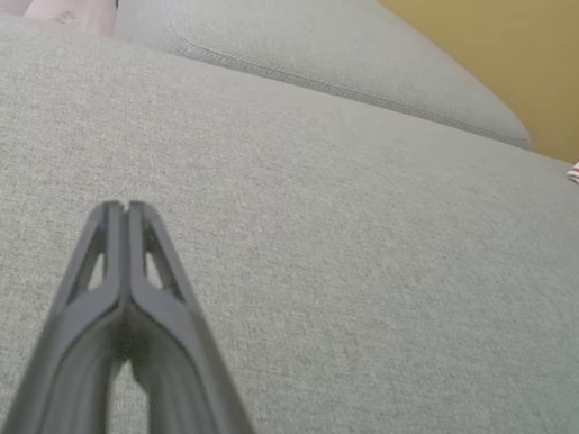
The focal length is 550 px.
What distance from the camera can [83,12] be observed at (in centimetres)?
156.1

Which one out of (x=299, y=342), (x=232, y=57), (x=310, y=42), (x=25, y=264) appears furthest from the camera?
(x=310, y=42)

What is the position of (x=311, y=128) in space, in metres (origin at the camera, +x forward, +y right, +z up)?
(0.408, 0.015, 0.063)

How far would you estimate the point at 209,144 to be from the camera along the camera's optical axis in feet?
1.076

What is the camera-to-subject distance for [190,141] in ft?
1.053

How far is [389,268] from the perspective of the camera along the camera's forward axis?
303mm

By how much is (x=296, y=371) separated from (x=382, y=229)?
125 mm

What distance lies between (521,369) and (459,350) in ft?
0.103

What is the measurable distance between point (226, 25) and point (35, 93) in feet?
1.458

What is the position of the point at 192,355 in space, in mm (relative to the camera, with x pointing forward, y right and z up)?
(71, -12, -18)

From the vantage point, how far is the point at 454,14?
1.161 metres

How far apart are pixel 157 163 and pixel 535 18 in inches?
34.25

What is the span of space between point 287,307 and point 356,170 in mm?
151

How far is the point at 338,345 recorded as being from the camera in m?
0.247

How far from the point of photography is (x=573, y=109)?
0.881 meters

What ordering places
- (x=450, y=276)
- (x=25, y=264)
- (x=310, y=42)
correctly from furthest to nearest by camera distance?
(x=310, y=42) → (x=450, y=276) → (x=25, y=264)

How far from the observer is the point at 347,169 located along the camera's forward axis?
37.4 centimetres

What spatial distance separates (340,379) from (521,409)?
8.5cm

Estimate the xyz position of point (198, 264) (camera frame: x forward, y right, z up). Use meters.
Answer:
(0.243, -0.039, -0.021)

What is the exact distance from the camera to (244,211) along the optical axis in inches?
11.31

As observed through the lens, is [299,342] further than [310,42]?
No

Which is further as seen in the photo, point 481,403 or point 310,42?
point 310,42

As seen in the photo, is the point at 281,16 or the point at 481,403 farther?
the point at 281,16
